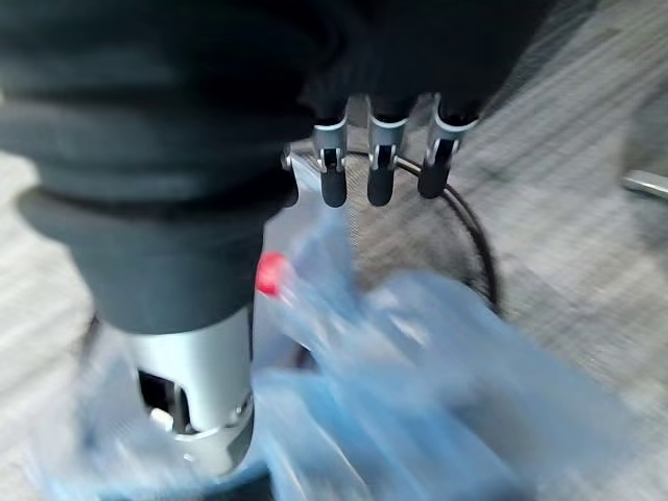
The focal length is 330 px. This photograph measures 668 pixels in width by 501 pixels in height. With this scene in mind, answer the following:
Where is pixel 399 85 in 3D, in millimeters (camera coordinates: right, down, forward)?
(17, -39, 72)

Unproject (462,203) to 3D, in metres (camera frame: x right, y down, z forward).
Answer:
(0.184, -0.081, 0.422)

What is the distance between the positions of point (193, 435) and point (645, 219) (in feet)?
1.62

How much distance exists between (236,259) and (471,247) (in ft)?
1.28

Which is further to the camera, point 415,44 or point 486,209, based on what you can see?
point 486,209

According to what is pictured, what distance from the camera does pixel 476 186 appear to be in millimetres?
435

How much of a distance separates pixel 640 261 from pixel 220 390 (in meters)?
0.45

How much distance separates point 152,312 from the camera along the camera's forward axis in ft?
0.21

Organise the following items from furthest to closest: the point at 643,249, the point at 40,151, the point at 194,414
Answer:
the point at 643,249 → the point at 194,414 → the point at 40,151

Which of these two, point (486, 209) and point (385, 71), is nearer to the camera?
point (385, 71)

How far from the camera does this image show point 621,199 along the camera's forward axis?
15.09 inches

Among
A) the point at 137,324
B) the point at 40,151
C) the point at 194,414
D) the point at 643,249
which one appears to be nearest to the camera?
the point at 40,151

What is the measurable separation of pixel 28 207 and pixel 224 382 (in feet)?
0.23

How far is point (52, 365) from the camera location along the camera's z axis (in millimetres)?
457

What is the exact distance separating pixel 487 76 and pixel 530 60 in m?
0.61

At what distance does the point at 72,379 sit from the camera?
0.44 metres

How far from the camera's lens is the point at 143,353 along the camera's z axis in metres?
0.09

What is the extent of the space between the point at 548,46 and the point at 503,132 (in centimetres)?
20.3

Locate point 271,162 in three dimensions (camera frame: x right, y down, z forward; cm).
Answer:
(-0.9, -1.9, 6.0)

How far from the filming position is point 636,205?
1.235 feet

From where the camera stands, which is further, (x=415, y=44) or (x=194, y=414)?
(x=194, y=414)

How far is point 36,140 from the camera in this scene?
45 mm

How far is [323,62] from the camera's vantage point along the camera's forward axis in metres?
0.06
